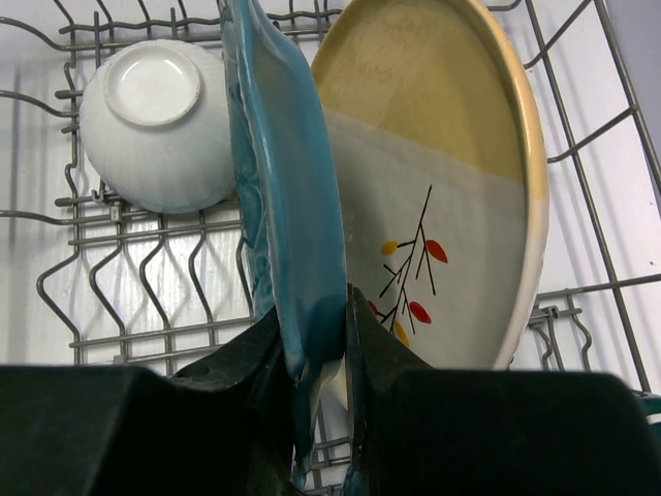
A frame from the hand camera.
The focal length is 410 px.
<question>Give me the depth of the yellow-cream plate at (434, 155).</question>
<answer>15.3 cm</answer>
<question>Pick the nearer of the point at (470, 359) and the point at (411, 188).</question>
<answer>the point at (470, 359)</answer>
<question>Estimate the true distance between the point at (484, 249) and the yellow-cream plate at (434, 155).</question>
<answer>4.3 cm</answer>
